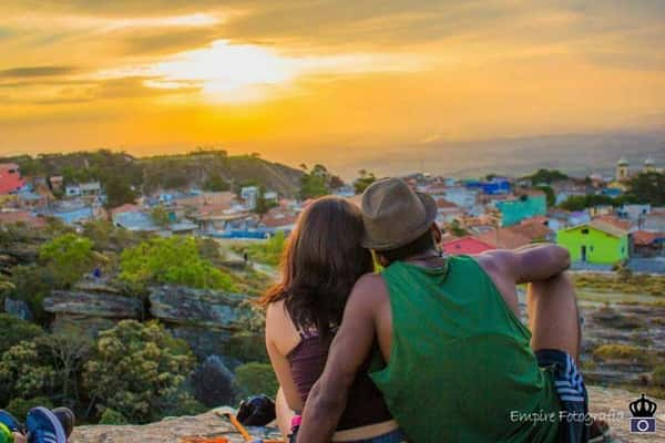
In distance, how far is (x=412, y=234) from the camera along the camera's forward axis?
176cm

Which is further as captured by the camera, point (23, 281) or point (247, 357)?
point (23, 281)

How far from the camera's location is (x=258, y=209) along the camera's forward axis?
36438 mm

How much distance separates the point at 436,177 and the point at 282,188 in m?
13.8

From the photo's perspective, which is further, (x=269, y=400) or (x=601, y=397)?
(x=601, y=397)

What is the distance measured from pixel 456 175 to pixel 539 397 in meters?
42.0

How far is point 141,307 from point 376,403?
40.4 feet

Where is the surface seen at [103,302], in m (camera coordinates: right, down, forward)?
(-3.96, 1.41, 13.59)

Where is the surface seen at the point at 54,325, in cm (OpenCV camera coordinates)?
(-449, 168, 1270)

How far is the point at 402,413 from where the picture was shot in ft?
5.66

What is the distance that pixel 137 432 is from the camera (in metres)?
3.05

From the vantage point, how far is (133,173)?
55469mm

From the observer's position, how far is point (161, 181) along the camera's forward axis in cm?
5516

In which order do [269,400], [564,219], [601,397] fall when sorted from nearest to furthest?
1. [269,400]
2. [601,397]
3. [564,219]

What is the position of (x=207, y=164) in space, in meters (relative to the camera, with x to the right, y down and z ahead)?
(-9.50, -4.35, 59.88)

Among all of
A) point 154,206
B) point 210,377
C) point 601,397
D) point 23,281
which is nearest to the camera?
point 601,397

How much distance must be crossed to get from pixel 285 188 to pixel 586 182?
73.0 ft

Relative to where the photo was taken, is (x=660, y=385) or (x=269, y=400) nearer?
(x=269, y=400)

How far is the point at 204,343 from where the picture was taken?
12742 mm

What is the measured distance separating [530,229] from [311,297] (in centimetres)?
2385

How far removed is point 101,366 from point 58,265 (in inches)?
247

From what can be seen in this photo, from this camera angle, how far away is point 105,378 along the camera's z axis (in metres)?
9.05

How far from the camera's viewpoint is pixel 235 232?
3002cm
